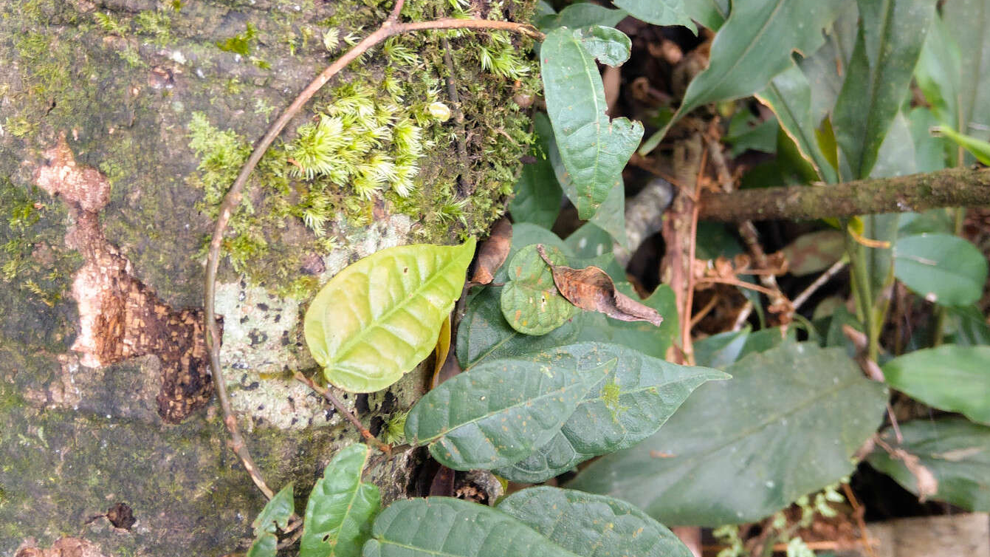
Tip to tip, the fallen leaf seen at x=599, y=292 measures about 1.9 in.
In this image, the depth of the fallen leaf seen at x=599, y=292 is roughly 14.1 in.
